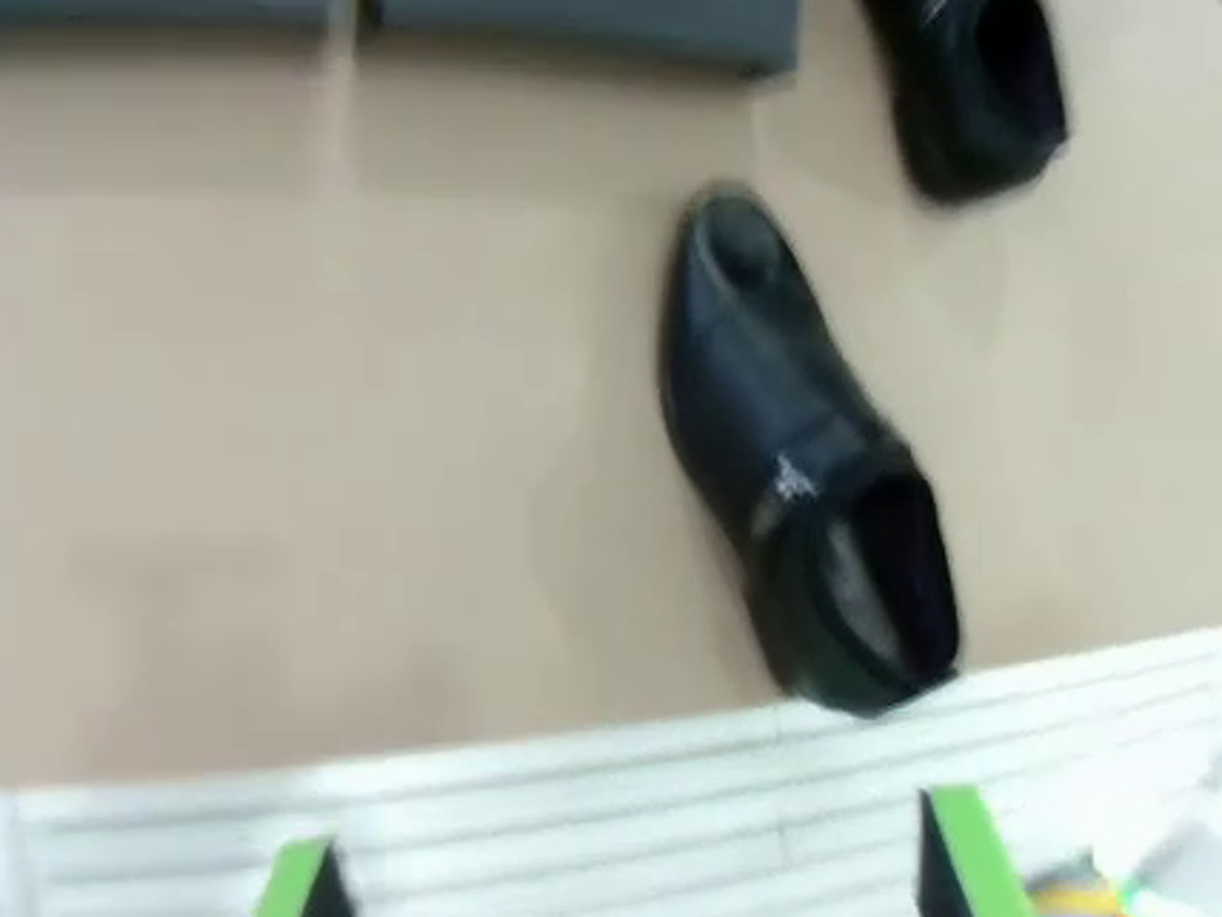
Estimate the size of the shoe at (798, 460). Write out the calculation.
True size ~ 25.7 cm
Edges: (688, 211), (904, 700)
Size in the image = sqrt((904 - 688)**2 + (700 - 211)**2) = 535 px
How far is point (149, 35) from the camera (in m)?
0.42
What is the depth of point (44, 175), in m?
0.40
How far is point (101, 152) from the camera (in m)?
0.41
